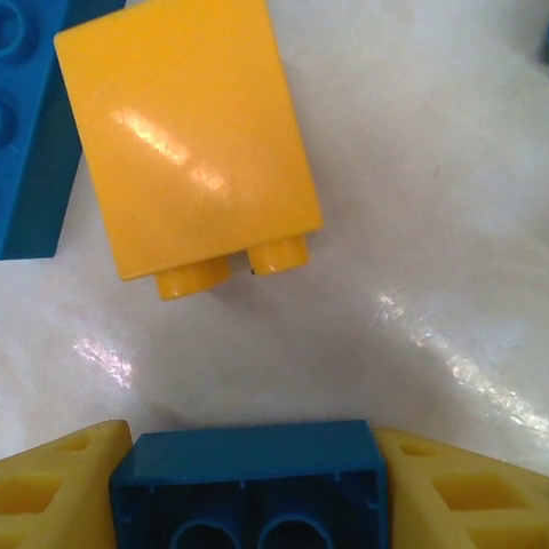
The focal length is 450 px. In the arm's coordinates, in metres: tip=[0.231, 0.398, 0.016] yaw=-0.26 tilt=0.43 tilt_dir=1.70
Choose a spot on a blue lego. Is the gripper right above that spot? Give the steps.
Blue lego: at (303, 485)
Going straight down, the gripper lands at: (244, 449)
Error right in the image ≈ 0.013 m
Error up in the image ≈ -0.001 m
Image right, in the arm's axes = (cos(yaw), sin(yaw)) = (cos(-0.26), sin(-0.26)) = (0.966, -0.257)
Image up, in the arm's axes = (-sin(yaw), cos(yaw)) = (0.257, 0.966)
Move = error right · image right + error up · image up = 0.013 · (0.966, -0.257) + (-0.001) · (0.257, 0.966) = (0.012, -0.004) m
New position = tip + move = (0.231, 0.398) + (0.012, -0.004) = (0.243, 0.394) m
Distance to move = √(0.012² + (-0.004)²) = 0.013 m
Lined up (within 0.02 m)? 0.013 < 0.02, so yes
